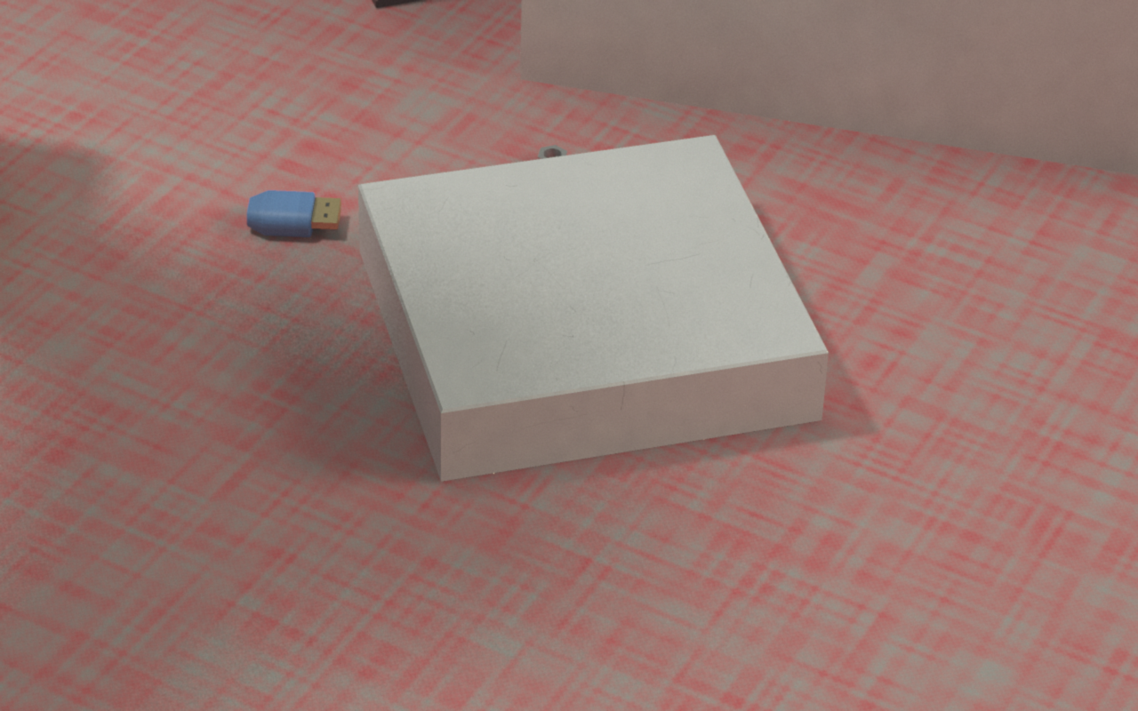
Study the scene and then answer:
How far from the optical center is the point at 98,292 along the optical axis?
1041 mm

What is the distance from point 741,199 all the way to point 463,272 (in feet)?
0.329

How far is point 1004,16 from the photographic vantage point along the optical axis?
1.079m

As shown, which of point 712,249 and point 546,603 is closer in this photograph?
point 546,603

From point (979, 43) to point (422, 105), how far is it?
200 millimetres

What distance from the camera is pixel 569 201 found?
1.037 m

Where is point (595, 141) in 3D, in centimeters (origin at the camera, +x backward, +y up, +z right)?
(-111.4, 7.6, 0.9)

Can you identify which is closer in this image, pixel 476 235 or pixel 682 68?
pixel 476 235

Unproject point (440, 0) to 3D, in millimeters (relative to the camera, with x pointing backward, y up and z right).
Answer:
(-1182, 134, -48)

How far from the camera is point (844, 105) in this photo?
1.117 meters

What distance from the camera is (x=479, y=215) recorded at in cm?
103.0

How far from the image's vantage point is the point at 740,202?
40.92 inches

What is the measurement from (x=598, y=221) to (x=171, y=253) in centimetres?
14.7

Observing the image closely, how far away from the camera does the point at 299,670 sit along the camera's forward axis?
90.9 centimetres

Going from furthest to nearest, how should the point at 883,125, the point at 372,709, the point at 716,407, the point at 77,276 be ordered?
the point at 883,125
the point at 77,276
the point at 716,407
the point at 372,709

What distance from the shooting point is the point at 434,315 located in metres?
0.989

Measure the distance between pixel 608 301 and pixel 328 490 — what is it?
109mm
